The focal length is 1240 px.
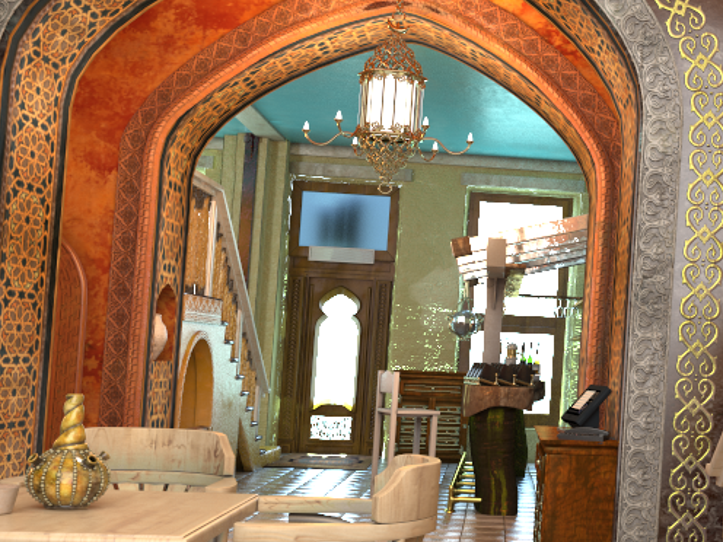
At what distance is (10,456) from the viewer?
26.7ft

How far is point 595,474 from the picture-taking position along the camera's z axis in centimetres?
725

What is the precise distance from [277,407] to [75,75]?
1041 cm

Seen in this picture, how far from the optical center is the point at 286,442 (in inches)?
733

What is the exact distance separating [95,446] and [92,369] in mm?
5785

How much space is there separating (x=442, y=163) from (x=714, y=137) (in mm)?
11211

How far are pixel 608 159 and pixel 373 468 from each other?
4.18 m

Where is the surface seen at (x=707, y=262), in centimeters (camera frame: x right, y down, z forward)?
(202, -6, 719)

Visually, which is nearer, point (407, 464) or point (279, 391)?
point (407, 464)

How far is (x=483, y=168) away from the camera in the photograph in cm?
1839

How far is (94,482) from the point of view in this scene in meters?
3.92

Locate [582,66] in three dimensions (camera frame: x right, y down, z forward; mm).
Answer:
(1817, -1751, 10546)

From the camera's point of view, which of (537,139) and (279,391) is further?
(279,391)

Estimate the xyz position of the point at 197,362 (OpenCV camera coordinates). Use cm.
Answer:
(-154, 91, 1310)

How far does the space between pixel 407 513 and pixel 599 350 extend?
22.3 feet

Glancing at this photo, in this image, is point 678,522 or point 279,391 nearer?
point 678,522

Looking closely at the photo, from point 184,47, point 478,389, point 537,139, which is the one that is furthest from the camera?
point 537,139

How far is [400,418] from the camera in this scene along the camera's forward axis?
1770 centimetres

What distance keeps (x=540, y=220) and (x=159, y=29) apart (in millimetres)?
8604

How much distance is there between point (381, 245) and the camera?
1863 cm

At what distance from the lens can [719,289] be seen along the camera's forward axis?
7169 millimetres

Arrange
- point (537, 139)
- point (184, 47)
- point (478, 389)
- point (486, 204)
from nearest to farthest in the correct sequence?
point (184, 47) → point (478, 389) → point (537, 139) → point (486, 204)

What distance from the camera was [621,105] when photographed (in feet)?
26.7
